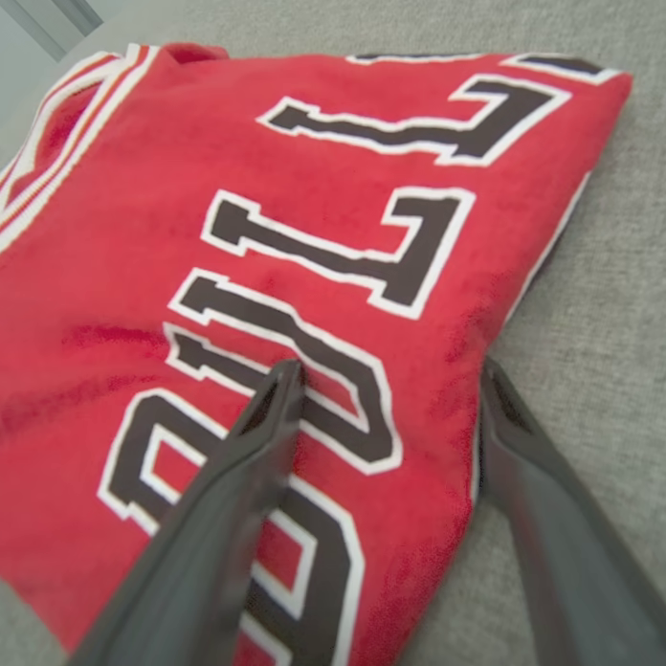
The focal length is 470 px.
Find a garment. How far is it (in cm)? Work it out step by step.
Location: (138, 277)
Opposite edges: (55, 635), (270, 59)
Span in the image = sqrt((270 - 55)^2 + (635 - 59)^2) = 615 px
Physical span ≈ 15.1 cm
Distance = focal length * physical span / span in the image = 470 * 15.1 / 615 = 11.5 cm
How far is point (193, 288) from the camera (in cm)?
11.0
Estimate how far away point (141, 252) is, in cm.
11.8
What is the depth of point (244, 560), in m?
0.07
